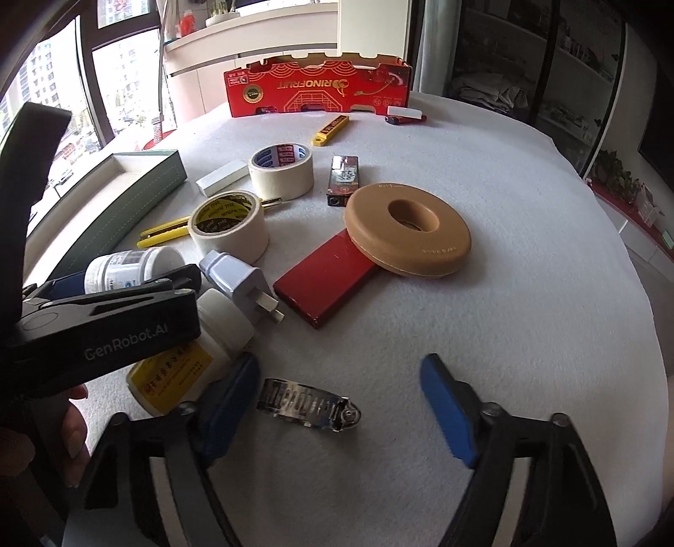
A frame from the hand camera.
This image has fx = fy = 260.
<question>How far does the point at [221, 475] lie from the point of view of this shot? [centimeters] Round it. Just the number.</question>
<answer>9</answer>
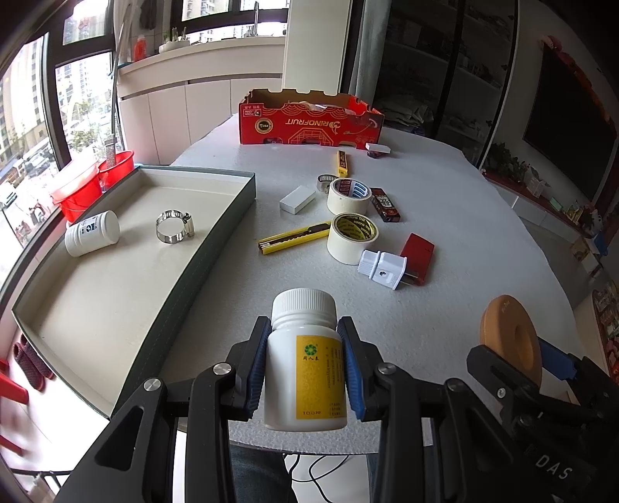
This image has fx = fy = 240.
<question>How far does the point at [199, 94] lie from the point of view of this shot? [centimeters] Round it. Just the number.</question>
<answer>98</answer>
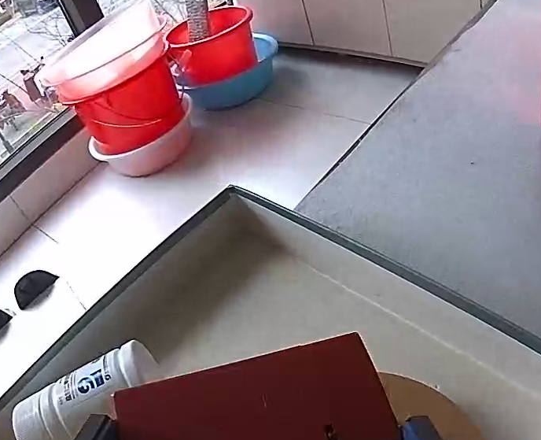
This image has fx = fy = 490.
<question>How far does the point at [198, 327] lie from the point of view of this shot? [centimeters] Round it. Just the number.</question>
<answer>24</answer>
